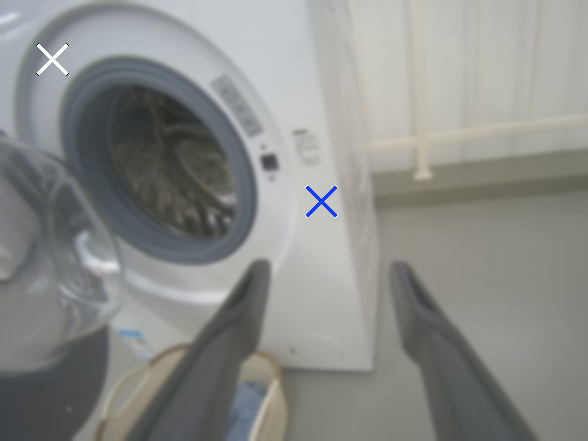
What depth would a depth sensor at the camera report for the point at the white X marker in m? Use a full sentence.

Looking through the camera, the point at the white X marker is about 0.46 m away.

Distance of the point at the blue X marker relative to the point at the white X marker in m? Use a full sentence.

The point at the white X marker and the point at the blue X marker sit about 0.43 m from each other.

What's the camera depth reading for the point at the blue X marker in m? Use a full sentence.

Along the camera's viewing axis, the point at the blue X marker is 0.42 m out.

